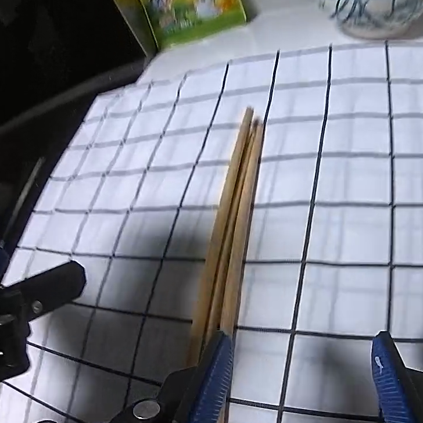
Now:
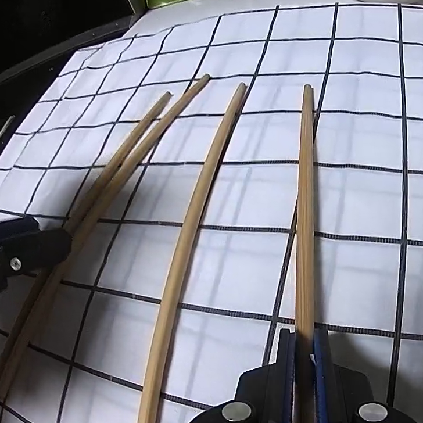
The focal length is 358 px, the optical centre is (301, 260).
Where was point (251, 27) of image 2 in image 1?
[256, 74]
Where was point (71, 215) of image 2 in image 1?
[116, 254]
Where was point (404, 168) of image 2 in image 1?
[392, 202]
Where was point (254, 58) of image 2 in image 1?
[262, 105]
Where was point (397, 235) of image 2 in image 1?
[386, 260]
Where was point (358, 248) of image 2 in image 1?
[356, 273]
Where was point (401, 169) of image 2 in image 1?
[390, 203]
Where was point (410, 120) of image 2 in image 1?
[397, 157]
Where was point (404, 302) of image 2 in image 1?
[392, 314]
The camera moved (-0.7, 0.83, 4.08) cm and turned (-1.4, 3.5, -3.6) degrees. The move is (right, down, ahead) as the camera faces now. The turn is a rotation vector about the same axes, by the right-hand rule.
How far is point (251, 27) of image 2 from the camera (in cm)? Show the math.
In image 1: (256, 74)
Lens distortion: too large to triangulate
Estimated depth: about 22.6 cm
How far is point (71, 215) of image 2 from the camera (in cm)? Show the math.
In image 1: (116, 254)
Lens distortion: too large to triangulate
Estimated depth: about 17.9 cm
